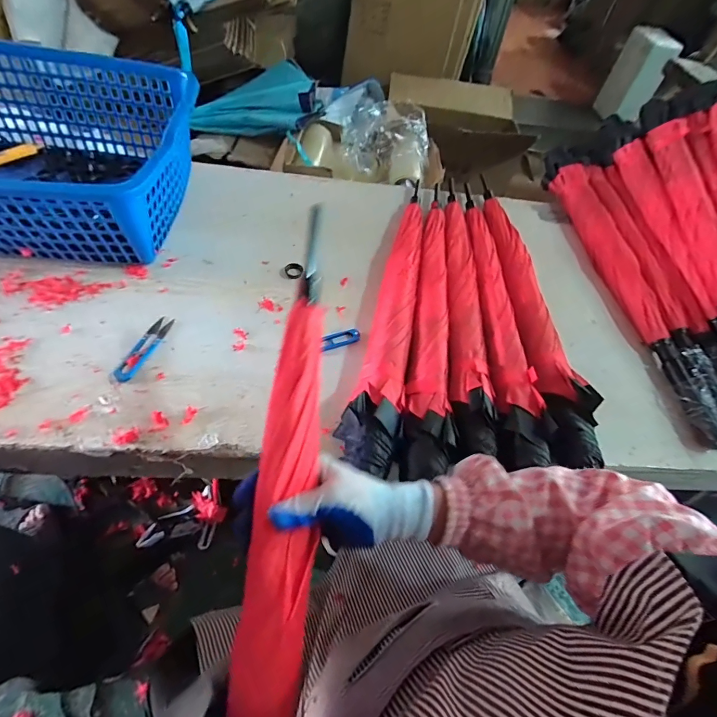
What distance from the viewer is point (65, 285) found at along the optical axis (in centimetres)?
57.9

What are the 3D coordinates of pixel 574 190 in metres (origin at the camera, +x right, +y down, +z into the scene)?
(0.451, -0.351, 0.814)

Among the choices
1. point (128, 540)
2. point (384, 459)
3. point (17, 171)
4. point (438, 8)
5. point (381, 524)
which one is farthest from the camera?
point (438, 8)

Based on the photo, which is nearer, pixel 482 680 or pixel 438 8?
pixel 482 680

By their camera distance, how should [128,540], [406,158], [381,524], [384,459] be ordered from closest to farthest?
1. [381,524]
2. [384,459]
3. [128,540]
4. [406,158]

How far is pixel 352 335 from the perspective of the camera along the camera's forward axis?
59.3 cm

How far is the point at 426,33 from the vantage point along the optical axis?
5.247 feet

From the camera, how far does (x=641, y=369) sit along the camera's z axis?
0.63 meters

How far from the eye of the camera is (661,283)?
68.7 centimetres

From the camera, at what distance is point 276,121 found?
4.109ft

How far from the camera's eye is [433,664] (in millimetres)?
350

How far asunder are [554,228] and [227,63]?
127.9cm

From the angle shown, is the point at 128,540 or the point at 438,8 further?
the point at 438,8

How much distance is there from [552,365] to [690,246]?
1.390ft

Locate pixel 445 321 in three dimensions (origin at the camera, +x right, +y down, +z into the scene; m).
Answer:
(0.130, -0.056, 0.583)

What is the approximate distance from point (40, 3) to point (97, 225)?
122.6 cm

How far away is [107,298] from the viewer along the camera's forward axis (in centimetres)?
58.2

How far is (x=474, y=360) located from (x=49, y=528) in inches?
44.40

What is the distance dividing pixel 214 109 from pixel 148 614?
1.49 metres

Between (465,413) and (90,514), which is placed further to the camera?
(90,514)

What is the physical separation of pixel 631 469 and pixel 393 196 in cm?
62.6

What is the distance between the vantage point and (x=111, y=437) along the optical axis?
47.4 cm

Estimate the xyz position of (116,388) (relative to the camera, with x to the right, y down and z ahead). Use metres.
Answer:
(-0.314, 0.039, 0.507)
